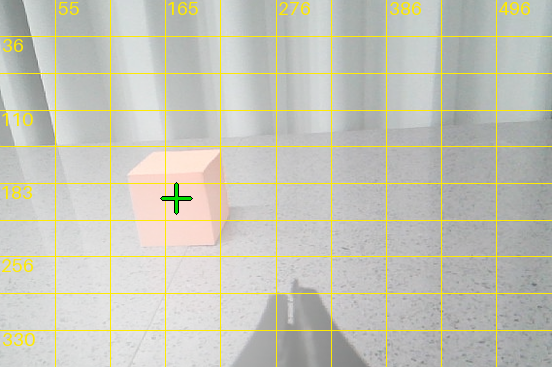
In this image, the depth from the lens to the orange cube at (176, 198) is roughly 0.369 m.
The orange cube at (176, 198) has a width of 0.081 m.
